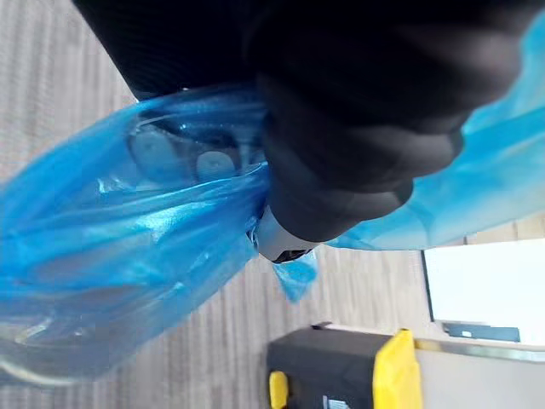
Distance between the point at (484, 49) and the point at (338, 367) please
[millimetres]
943 mm
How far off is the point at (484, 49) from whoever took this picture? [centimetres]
Depth: 4.1 cm.
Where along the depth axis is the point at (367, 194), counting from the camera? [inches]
2.6 in from the camera.
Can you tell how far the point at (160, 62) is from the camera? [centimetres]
The point at (160, 62) sits about 6.8 cm away.
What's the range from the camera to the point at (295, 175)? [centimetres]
Approximately 7.0 cm.
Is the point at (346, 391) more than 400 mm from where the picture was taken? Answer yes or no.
Yes
